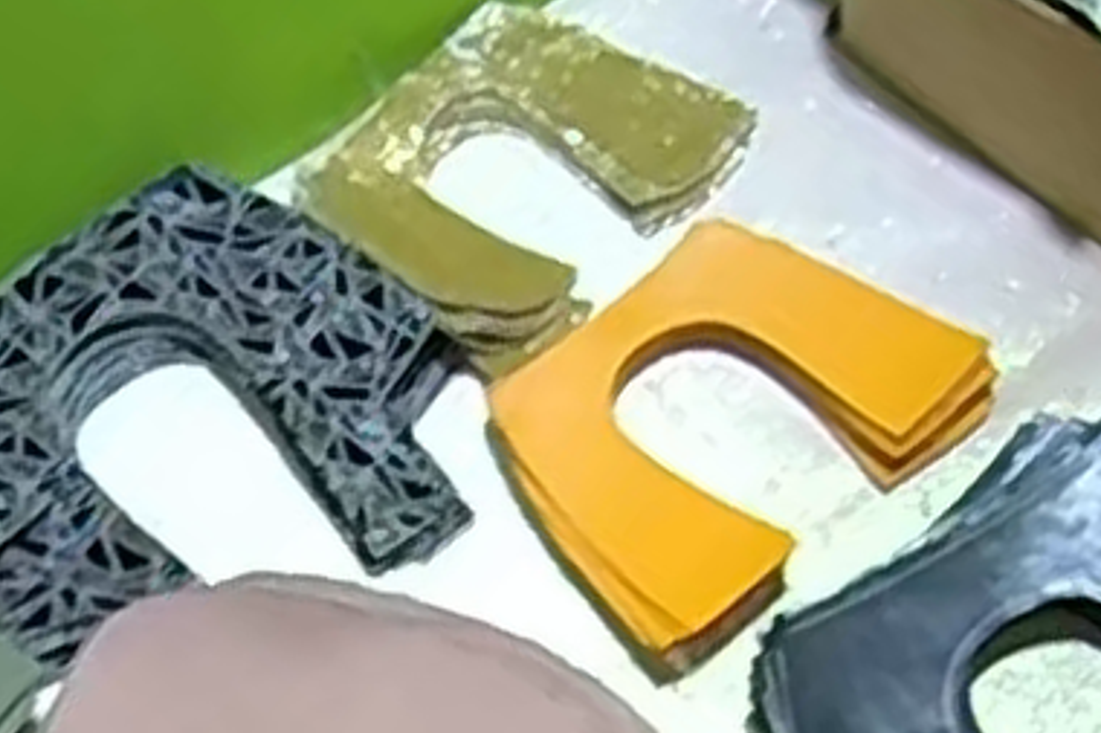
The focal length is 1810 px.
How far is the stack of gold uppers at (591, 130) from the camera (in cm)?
72.7
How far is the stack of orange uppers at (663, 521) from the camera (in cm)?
64.6
